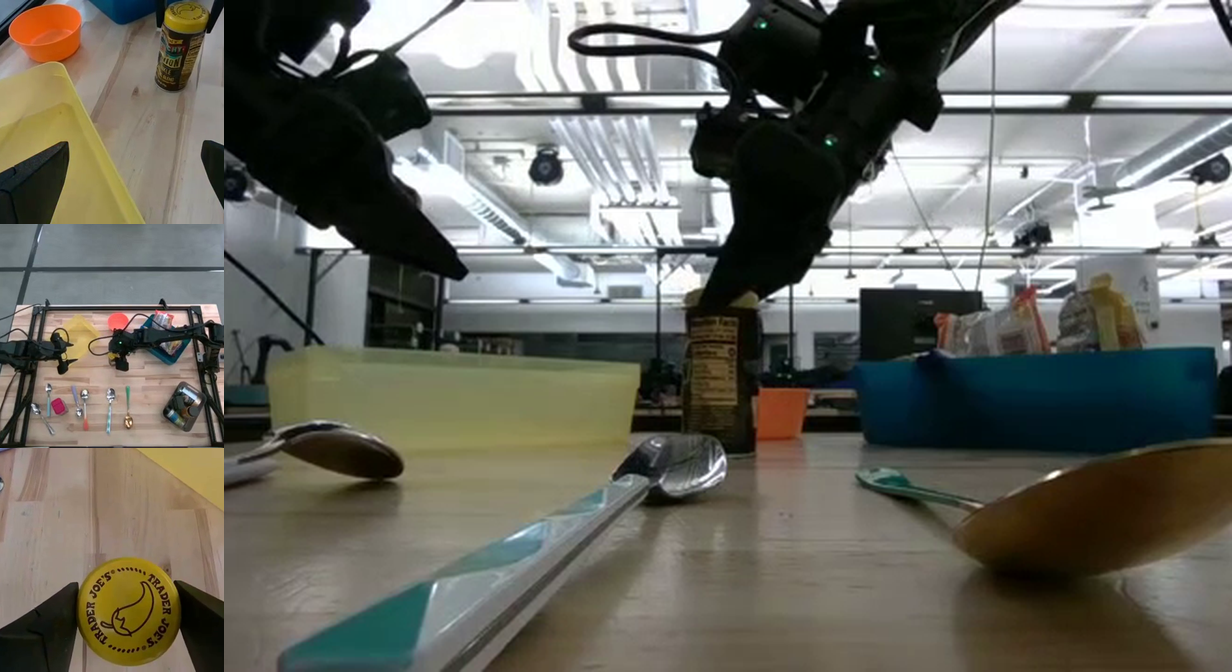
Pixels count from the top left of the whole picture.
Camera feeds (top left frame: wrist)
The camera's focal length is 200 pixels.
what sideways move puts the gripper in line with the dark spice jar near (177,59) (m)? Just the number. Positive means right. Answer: +0.061
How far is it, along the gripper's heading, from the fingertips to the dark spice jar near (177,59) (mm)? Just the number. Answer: 154
